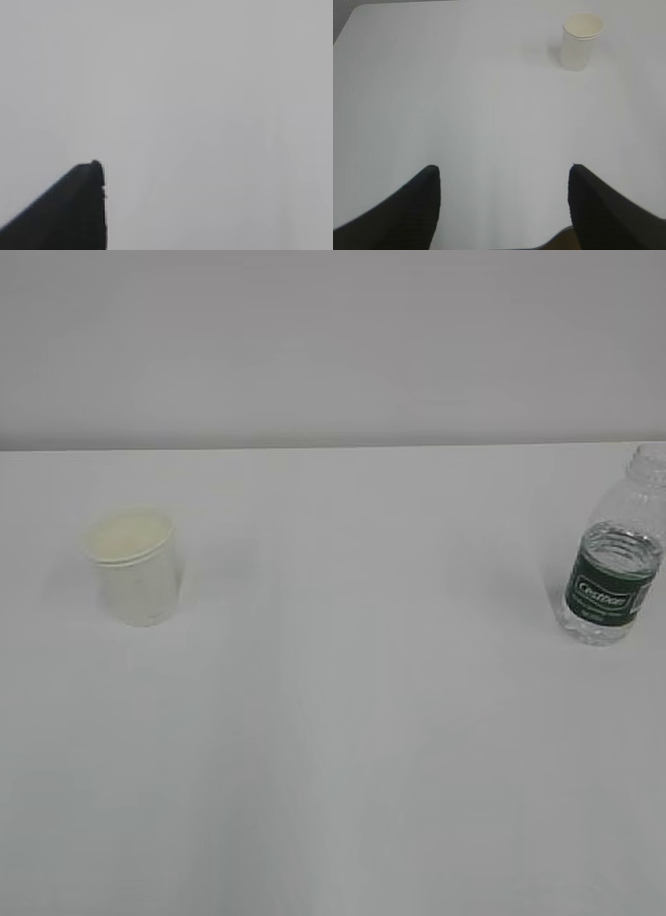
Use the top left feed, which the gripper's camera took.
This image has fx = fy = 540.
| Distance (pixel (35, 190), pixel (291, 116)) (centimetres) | 17.6 |
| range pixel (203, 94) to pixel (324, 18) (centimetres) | 12.6 |
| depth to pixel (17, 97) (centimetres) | 40.0 |
